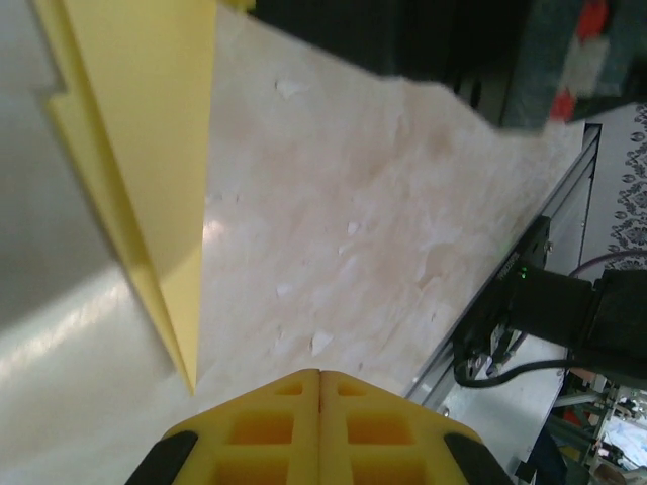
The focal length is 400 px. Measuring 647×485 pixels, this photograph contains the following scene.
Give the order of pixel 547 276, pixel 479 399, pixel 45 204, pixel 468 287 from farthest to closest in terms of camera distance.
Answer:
pixel 479 399 > pixel 547 276 > pixel 468 287 > pixel 45 204

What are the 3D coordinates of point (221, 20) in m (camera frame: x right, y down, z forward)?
(-0.029, -0.068, 0.120)

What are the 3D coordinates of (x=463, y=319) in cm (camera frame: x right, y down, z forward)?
(12.0, 6.1, 32.5)

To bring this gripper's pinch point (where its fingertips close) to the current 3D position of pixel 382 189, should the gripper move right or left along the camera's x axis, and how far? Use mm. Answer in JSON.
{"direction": "right", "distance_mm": 32}

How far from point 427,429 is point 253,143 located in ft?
0.35

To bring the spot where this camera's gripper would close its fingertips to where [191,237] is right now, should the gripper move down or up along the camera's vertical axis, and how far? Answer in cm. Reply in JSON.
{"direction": "up", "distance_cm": 3.7}

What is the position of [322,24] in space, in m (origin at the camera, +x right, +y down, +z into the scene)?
(0.001, -0.048, 0.087)

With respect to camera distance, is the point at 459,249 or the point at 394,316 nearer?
the point at 394,316

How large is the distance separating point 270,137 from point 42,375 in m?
0.10

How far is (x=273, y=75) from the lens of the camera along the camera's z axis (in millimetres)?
138

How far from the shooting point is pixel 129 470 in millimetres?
133

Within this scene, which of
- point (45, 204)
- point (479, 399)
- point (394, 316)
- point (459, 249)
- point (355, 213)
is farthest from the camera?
point (479, 399)

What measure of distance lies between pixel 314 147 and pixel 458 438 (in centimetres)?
12.3

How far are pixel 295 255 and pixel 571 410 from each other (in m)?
4.44

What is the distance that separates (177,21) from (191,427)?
104mm

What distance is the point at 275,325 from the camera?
16.8 centimetres

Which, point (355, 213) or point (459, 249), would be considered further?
point (459, 249)

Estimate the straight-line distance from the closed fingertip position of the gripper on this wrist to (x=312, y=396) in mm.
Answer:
18

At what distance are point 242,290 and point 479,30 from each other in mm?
111

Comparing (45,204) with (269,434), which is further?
(45,204)

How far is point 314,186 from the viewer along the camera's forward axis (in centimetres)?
16.6

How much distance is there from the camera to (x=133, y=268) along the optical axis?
11.7cm

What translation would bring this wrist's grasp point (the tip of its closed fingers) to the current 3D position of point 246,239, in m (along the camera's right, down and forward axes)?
(-0.027, -0.036, 0.052)

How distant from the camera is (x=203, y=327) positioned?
0.14m

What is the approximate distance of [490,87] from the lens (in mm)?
76

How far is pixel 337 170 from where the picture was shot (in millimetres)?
173

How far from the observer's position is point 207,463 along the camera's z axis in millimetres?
56
